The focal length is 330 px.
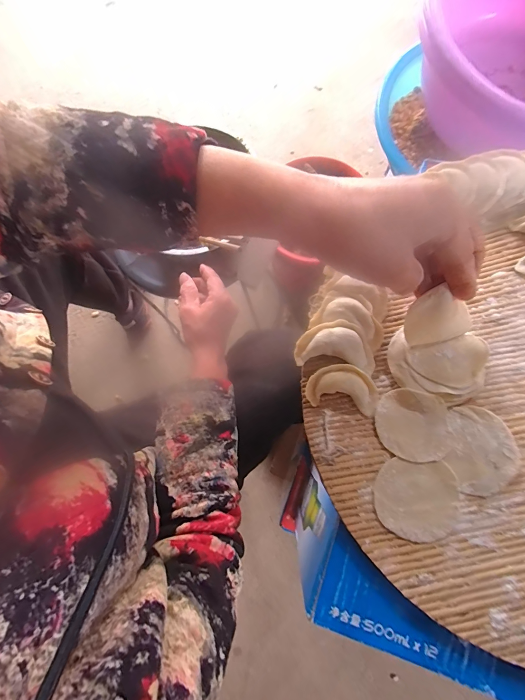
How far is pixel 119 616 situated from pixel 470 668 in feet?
0.813

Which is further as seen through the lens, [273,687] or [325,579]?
[273,687]

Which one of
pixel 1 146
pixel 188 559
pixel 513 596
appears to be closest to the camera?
pixel 1 146

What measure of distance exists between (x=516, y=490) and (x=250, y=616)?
874mm

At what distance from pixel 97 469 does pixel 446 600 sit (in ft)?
0.864

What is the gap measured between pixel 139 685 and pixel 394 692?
1014 mm

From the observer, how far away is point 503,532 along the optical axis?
241mm

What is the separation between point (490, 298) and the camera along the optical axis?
0.276m

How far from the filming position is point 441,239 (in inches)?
7.86

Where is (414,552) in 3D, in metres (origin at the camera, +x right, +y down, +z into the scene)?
(0.111, 0.148, 0.241)

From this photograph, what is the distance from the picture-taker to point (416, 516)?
0.798 ft

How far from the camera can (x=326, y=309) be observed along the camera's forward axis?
276mm

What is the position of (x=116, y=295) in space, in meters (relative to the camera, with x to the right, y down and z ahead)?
(-0.359, -0.135, 0.809)

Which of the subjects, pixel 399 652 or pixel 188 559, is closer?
pixel 399 652

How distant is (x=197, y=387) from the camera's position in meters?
0.381

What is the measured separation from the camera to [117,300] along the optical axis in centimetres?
82.2

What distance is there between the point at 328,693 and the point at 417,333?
1030 millimetres

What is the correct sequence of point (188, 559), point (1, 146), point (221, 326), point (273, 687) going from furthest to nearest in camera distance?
point (273, 687), point (221, 326), point (188, 559), point (1, 146)

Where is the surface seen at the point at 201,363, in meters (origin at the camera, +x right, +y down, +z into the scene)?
(-0.075, 0.017, 0.406)

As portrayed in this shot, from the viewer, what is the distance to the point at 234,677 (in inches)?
32.33

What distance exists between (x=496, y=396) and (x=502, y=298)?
0.271 ft

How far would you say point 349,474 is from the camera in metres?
0.256
